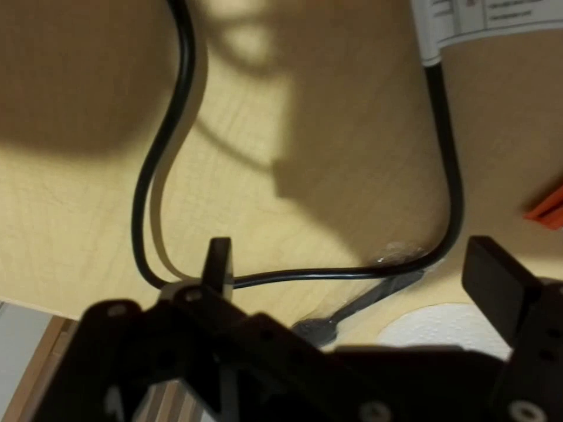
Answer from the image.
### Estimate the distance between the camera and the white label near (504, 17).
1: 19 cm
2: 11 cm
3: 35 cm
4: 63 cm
1

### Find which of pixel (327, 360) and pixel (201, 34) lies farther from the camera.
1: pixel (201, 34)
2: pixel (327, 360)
1

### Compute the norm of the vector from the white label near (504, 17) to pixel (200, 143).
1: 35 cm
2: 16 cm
2

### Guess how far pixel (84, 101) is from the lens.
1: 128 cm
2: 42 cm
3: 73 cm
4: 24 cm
4

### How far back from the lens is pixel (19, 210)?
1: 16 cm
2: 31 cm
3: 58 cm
2

